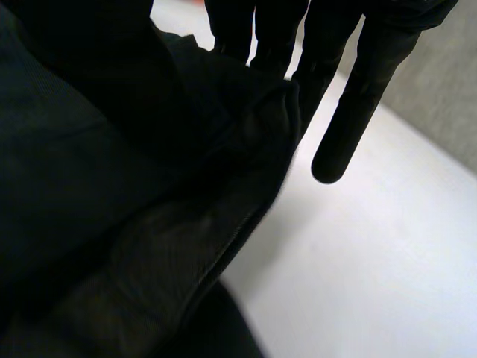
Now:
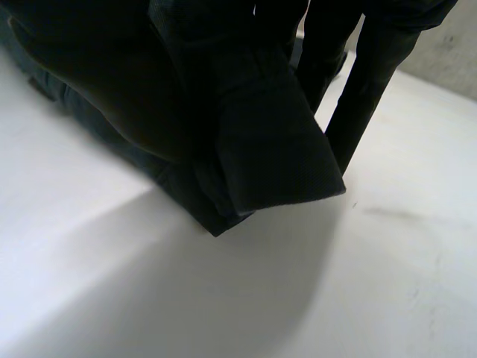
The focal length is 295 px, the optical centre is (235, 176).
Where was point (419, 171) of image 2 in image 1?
[425, 327]
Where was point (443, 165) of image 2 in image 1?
[457, 320]
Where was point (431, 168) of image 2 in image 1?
[442, 323]
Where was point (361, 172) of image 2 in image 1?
[351, 325]
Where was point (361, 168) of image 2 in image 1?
[353, 318]
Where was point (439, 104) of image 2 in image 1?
[472, 207]
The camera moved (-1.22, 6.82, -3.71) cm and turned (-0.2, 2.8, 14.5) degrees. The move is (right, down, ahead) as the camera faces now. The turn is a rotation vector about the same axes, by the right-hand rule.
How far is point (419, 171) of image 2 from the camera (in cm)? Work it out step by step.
Match in image 1: (425, 327)
Lens distortion: small
Without the rotation = (425, 327) rotated by (0.2, -2.8, -14.5) degrees = (435, 272)
Shift in y = 272 - 171 = 101 px
Pixels from centre = 272 - 176 = 96 px
Depth = (focal length · move down - pixels from centre · move ahead) / shift = (295 · 6.82 - 96 · (-3.71)) / 101 = (2011.9 - (-356.16)) / 101 = 2368.06 / 101 = 23.4 cm
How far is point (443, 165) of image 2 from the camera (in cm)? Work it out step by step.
Match in image 1: (457, 320)
Lens distortion: small
Without the rotation = (457, 320) rotated by (0.2, -2.8, -14.5) degrees = (462, 257)
Shift in y = 257 - 165 = 92 px
Pixels from centre = 257 - 176 = 81 px
Depth = (focal length · move down - pixels from centre · move ahead) / shift = (295 · 6.82 - 81 · (-3.71)) / 92 = (2011.9 - (-300.51)) / 92 = 2312.41 / 92 = 25.1 cm
